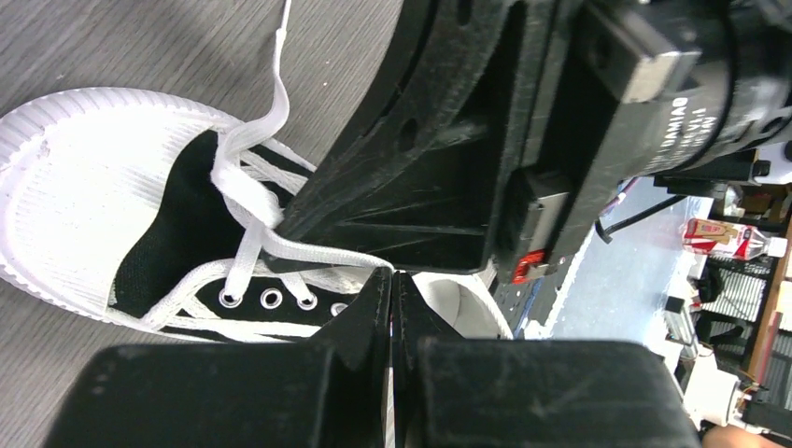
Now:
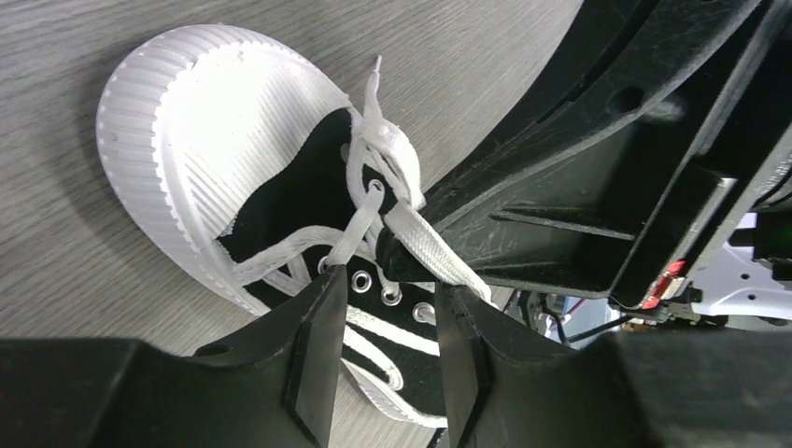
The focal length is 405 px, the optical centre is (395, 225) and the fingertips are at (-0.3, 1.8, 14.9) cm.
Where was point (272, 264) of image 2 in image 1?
[169, 313]
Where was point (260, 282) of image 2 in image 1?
[167, 327]
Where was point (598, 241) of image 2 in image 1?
[451, 235]
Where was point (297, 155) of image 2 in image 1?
[163, 201]
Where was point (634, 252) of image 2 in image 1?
[489, 245]
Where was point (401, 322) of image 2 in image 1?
[324, 322]
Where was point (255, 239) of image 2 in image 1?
[143, 299]
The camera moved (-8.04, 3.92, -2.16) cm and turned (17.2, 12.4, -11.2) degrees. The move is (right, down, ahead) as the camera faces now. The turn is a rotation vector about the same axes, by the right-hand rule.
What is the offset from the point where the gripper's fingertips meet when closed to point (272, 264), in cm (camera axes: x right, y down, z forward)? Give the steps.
In image 1: (169, 313)
Lens distortion: small
With the camera's turn undone = (169, 313) rotated by (-17.2, -12.4, 11.2) degrees = (-34, 411)
Parallax in x = -34 - 272 = -306 px
Pixels from centre = -34 - 395 = -429 px
Depth = (focal length * move right - pixels from centre * move ahead) / parallax = (405 * (-8.04) - (-429) * (-2.16)) / (-306) = (-3256.2 - 926.64) / (-306) = -4182.84 / (-306) = 13.7 cm
Right of the camera = (x - centre x) * depth / focal length = (272 - 395) * 13.7 / 405 = -4.2 cm
Down from the camera = (y - centre y) * depth / focal length = (264 - 225) * 13.7 / 405 = 1.3 cm
Offset = (right, down, depth) - fingertips = (-4.2, 1.3, 13.7) - (-0.3, 1.8, 14.9) = (-3.9, -0.5, -1.2) cm
Between the fingers? maybe
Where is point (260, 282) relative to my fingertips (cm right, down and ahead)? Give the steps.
In image 1: (167, 327)
Lens distortion: small
With the camera's turn undone = (167, 327) rotated by (-17.2, -12.4, 11.2) degrees = (-46, 431)
Parallax in x = -46 - 260 = -306 px
Pixels from centre = -46 - 395 = -441 px
Depth = (focal length * move right - pixels from centre * move ahead) / parallax = (405 * (-8.04) - (-441) * (-2.16)) / (-306) = (-3256.2 - 952.56) / (-306) = -4208.76 / (-306) = 13.8 cm
Right of the camera = (x - centre x) * depth / focal length = (260 - 395) * 13.8 / 405 = -4.6 cm
Down from the camera = (y - centre y) * depth / focal length = (282 - 225) * 13.8 / 405 = 1.9 cm
Offset = (right, down, depth) - fingertips = (-4.6, 1.9, 13.8) - (-0.3, 1.8, 14.9) = (-4.3, 0.1, -1.1) cm
Between the fingers? maybe
